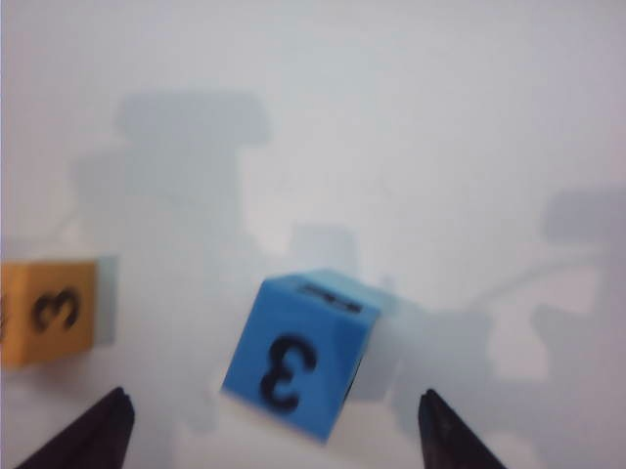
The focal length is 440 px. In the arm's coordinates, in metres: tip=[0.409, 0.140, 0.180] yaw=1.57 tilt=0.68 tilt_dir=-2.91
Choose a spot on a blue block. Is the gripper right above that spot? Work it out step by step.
Blue block: pixel (305, 336)
Going straight down, the gripper lands at: (339, 347)
Error right in the picture ≈ -0.014 m
Error up in the picture ≈ 0.004 m
Picture right, in the arm's axes = (cos(yaw), sin(yaw)) = (cos(1.57), sin(1.57)) = (0.001, 1.000)
Picture up, in the arm's axes = (-sin(yaw), cos(yaw)) = (-1.000, 0.001)
Move = error right * picture right + error up * picture up = -0.014 * (0.001, 1.000) + 0.004 * (-1.000, 0.001) = (-0.004, -0.014) m
Goal = tip + move = (0.409, 0.140) + (-0.004, -0.014) = (0.405, 0.126) m
Distance to move = sqrt((-0.004)^2 + (-0.014)^2) = 0.015 m
Lined up (within 0.02 m)? 0.015 < 0.02, so yes
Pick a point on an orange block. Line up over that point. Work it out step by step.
Orange block: pixel (49, 297)
Going straight down, the gripper lands at: (339, 347)
Error right in the picture ≈ -0.159 m
Error up in the picture ≈ 0.016 m
Picture right, in the arm's axes = (cos(yaw), sin(yaw)) = (cos(1.57), sin(1.57)) = (0.001, 1.000)
Picture up, in the arm's axes = (-sin(yaw), cos(yaw)) = (-1.000, 0.001)
Move = error right * picture right + error up * picture up = -0.159 * (0.001, 1.000) + 0.016 * (-1.000, 0.001) = (-0.016, -0.159) m
Goal = tip + move = (0.409, 0.140) + (-0.016, -0.159) = (0.393, -0.019) m
Distance to move = sqrt((-0.016)^2 + (-0.159)^2) = 0.160 m
Lined up before the move (within 0.02 m)? 0.160 >= 0.02, so no
